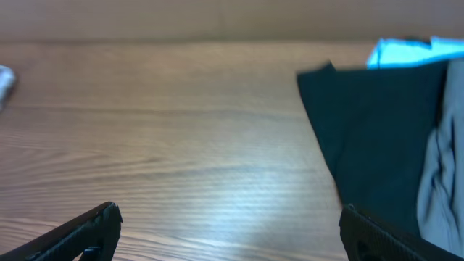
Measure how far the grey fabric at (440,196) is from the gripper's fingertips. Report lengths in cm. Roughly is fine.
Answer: Around 36 centimeters, I'd say.
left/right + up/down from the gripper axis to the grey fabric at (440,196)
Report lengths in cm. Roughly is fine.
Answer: You'd move 28 centimeters right and 14 centimeters down.
